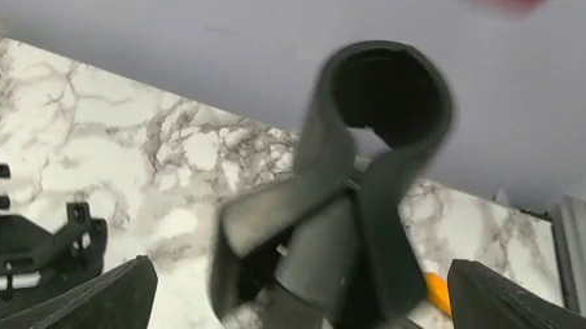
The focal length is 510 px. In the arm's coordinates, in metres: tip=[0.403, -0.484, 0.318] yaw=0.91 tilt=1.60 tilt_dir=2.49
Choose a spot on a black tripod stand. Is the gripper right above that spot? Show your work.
Black tripod stand: at (313, 244)
Going straight down, the gripper lands at: (304, 274)
Error right in the picture ≈ -0.003 m
Error up in the picture ≈ -0.009 m (as if seen from straight overhead; perspective puts the point's pixel above the landing spot)
Picture right, in the arm's axes = (cos(yaw), sin(yaw)) = (cos(0.91), sin(0.91)) = (0.614, 0.790)
Picture up, in the arm's axes = (-sin(yaw), cos(yaw)) = (-0.790, 0.614)
Move = error right × picture right + error up × picture up = -0.003 × (0.614, 0.790) + (-0.009) × (-0.790, 0.614) = (0.005, -0.008) m
New position = tip + move = (0.403, -0.484) + (0.005, -0.008) = (0.408, -0.492) m
Distance to move = √(0.005² + (-0.008)²) = 0.009 m
Lined up (within 0.02 m)? 0.009 < 0.02, so yes
